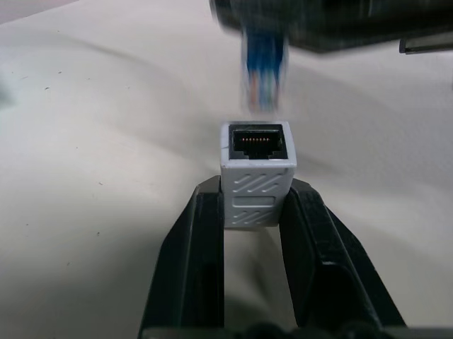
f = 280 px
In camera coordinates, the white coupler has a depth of 8 cm.
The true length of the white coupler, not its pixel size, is 4 cm.
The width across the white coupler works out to 2 cm.
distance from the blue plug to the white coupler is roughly 3 cm
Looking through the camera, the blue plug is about 7 cm away.
